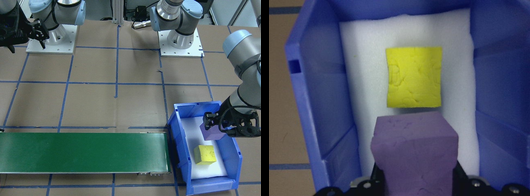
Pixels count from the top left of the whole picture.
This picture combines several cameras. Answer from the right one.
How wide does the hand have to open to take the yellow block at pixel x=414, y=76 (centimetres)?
5.5 centimetres
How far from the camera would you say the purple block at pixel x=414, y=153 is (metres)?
0.125 metres
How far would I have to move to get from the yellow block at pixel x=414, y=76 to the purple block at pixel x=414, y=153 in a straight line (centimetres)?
9.7 centimetres
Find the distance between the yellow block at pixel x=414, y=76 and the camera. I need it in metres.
0.201 metres
